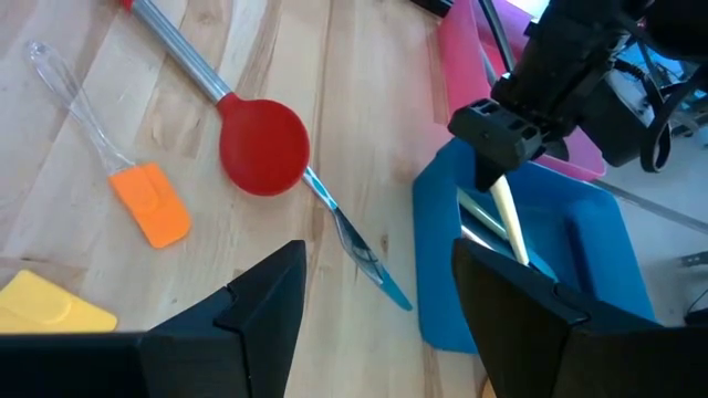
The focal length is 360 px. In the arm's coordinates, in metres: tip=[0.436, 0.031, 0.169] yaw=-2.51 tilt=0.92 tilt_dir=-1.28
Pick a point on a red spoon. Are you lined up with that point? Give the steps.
Red spoon: at (263, 143)
Where the gripper would land, going straight down: (265, 329)
Error right in the image ~ -0.024 m
Error up in the image ~ 0.129 m
Image right, in the arm's axes = (cos(yaw), sin(yaw)) = (cos(-2.51), sin(-2.51)) = (-0.807, -0.590)
Image up, in the arm's axes = (-sin(yaw), cos(yaw)) = (0.590, -0.807)
Move = error right * image right + error up * image up = -0.024 * (-0.807, -0.590) + 0.129 * (0.590, -0.807) = (0.095, -0.090) m
Target = tip + move = (0.436, 0.031) + (0.095, -0.090) = (0.531, -0.059) m
Length of the move = sqrt(0.095**2 + (-0.090)**2) = 0.131 m
Lined up (within 0.02 m)? 0.131 >= 0.02, so no
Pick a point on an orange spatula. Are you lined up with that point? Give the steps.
Orange spatula: at (141, 186)
Where the gripper would land, going straight down: (265, 329)
Error right in the image ~ -0.099 m
Error up in the image ~ 0.086 m
Image right, in the arm's axes = (cos(yaw), sin(yaw)) = (cos(-2.51), sin(-2.51)) = (-0.807, -0.590)
Image up, in the arm's axes = (-sin(yaw), cos(yaw)) = (0.590, -0.807)
Move = error right * image right + error up * image up = -0.099 * (-0.807, -0.590) + 0.086 * (0.590, -0.807) = (0.131, -0.011) m
Target = tip + move = (0.436, 0.031) + (0.131, -0.011) = (0.567, 0.020) m
Length of the move = sqrt(0.131**2 + (-0.011)**2) = 0.131 m
Lined up (within 0.02 m)? 0.131 >= 0.02, so no
